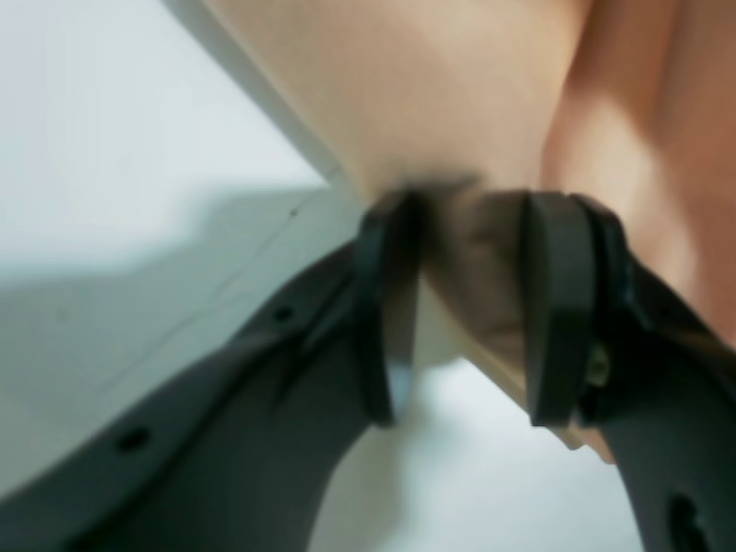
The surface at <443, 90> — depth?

10.6cm

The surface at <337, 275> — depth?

9.2cm

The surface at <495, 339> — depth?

11.3cm

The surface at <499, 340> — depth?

11.2cm

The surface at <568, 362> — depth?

8.0cm

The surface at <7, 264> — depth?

11.0cm

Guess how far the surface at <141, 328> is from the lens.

11.4cm

